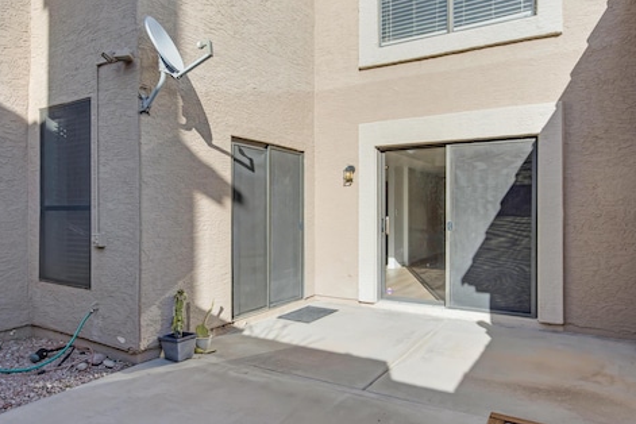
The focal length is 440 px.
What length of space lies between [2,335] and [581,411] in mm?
7368

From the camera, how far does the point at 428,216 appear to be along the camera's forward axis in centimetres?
1023

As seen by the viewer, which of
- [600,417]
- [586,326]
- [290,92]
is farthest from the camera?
[290,92]

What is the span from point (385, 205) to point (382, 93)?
2.20m

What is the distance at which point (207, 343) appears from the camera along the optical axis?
5928mm

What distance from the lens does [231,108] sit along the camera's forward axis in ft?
23.1

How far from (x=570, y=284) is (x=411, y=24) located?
5.34 meters

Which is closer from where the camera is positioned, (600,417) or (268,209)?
(600,417)

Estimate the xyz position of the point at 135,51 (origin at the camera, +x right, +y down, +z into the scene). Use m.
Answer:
(-2.31, -2.02, 5.50)

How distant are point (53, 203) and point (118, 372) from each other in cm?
275

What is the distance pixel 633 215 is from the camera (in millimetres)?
6870

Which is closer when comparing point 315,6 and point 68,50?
point 68,50

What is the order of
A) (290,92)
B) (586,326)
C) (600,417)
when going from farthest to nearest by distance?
1. (290,92)
2. (586,326)
3. (600,417)

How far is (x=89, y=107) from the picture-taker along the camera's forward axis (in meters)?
5.97

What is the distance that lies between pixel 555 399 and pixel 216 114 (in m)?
5.62

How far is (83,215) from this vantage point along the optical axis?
600 centimetres

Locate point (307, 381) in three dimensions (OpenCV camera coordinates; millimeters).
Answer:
(-131, 1914, 5005)

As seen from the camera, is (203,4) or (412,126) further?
(412,126)

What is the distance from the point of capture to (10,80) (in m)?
6.41

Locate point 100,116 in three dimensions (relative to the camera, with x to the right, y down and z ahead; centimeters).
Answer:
(-292, -128, 580)

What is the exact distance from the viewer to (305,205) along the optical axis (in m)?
9.00

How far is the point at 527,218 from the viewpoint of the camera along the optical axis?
757 cm

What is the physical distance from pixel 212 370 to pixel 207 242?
75.8 inches
